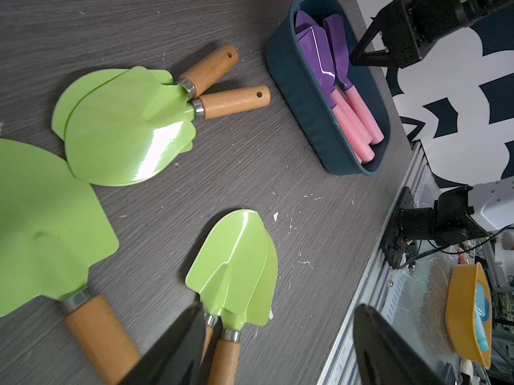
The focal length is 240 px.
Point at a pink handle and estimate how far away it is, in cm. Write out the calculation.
Location: (352, 96)
Endpoints: (348, 89), (379, 141)
Span in pixels = sqrt((379 - 348)**2 + (141 - 89)**2) = 61 px
True span ~ 9.4 cm
Depth = focal length * true span / span in pixels = 240 * 9.4 / 61 = 37.0 cm
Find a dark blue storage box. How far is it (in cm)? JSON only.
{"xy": [288, 67], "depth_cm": 29.1}
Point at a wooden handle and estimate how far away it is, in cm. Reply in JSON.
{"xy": [99, 333], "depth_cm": 15.3}
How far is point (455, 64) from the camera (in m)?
0.570
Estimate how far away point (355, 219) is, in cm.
41.4
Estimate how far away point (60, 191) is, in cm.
16.4
